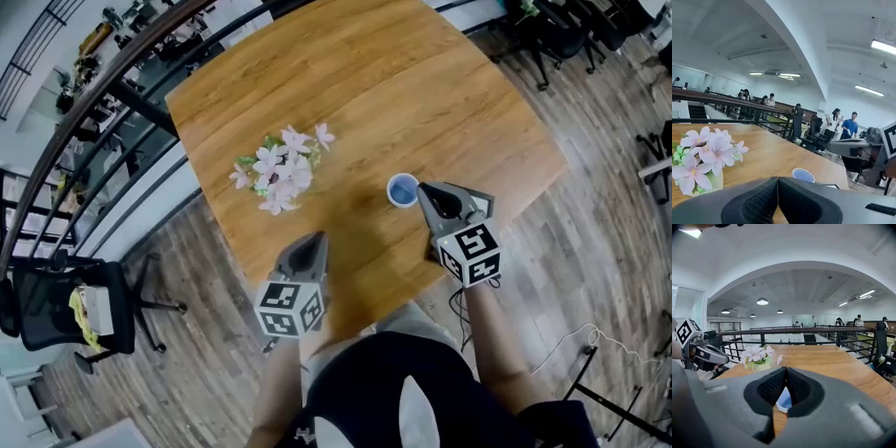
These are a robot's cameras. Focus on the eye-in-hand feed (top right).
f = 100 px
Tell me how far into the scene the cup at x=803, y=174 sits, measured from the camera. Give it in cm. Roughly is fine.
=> roughly 29 cm
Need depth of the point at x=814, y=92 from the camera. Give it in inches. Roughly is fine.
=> roughly 213 in
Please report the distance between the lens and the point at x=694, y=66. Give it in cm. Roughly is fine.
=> roughly 380 cm
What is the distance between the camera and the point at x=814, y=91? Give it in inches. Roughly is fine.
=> roughly 214 in
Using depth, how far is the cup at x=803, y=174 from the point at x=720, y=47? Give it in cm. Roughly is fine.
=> roughly 614 cm
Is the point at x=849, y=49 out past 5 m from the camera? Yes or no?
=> no
